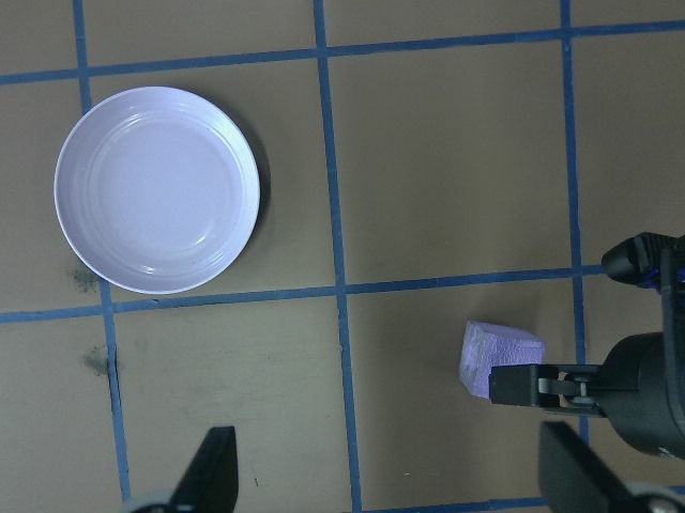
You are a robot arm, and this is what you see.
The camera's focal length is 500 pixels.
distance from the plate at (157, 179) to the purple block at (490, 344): 359 mm.
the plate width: 197 mm.
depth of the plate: 496 mm.
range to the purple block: 443 mm.
